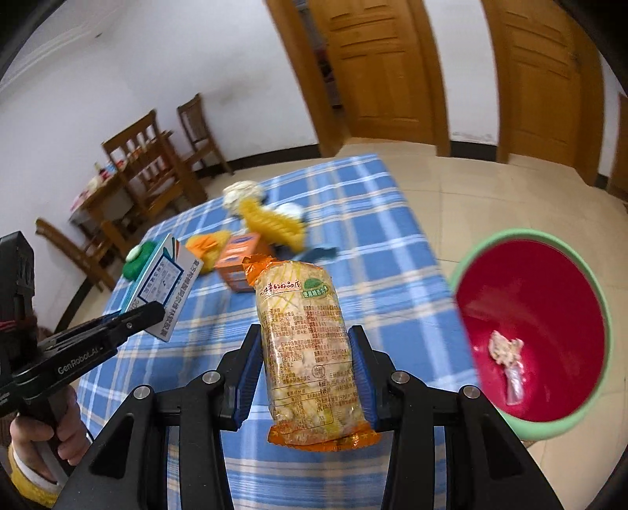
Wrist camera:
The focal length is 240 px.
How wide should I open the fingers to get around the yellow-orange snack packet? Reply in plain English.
It measures about 39 millimetres.

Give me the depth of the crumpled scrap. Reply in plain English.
Approximately 311 millimetres.

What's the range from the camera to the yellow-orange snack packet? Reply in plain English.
Close to 99 millimetres.

